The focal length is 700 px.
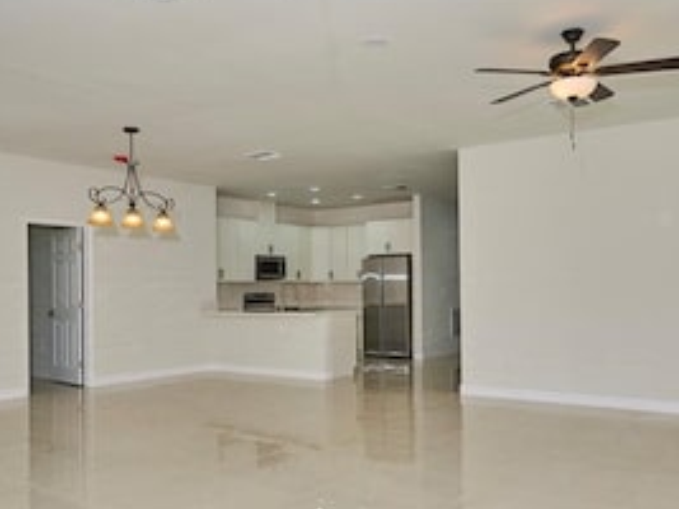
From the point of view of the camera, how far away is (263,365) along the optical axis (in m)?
9.55

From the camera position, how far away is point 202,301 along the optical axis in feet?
32.9

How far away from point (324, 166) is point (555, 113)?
3204 millimetres

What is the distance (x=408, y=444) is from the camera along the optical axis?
213 inches

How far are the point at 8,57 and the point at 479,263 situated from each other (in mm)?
4990

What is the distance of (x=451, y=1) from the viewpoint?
3833 mm

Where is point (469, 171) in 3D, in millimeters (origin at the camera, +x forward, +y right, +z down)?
(7728, 1391, -884)

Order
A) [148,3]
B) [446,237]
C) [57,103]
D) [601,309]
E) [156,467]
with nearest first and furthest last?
[148,3] → [156,467] → [57,103] → [601,309] → [446,237]

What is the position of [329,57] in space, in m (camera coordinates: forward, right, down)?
(4.71, -0.08, -1.30)

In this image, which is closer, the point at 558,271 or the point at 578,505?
the point at 578,505

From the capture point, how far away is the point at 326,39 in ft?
14.4

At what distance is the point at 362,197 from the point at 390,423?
5971 mm

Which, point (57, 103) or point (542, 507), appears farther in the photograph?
point (57, 103)

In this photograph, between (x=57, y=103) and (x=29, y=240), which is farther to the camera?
(x=29, y=240)

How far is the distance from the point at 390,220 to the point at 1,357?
21.7 ft

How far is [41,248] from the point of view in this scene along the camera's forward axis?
9.38 meters

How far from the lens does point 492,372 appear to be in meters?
7.55

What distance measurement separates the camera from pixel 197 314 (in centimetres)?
997

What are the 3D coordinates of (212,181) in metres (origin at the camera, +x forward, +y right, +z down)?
(9.88, -1.81, -1.00)

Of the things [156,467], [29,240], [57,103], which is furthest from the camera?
[29,240]

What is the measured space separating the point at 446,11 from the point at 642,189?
144 inches

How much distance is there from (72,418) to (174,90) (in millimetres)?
3270

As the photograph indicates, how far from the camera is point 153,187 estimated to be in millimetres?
9392
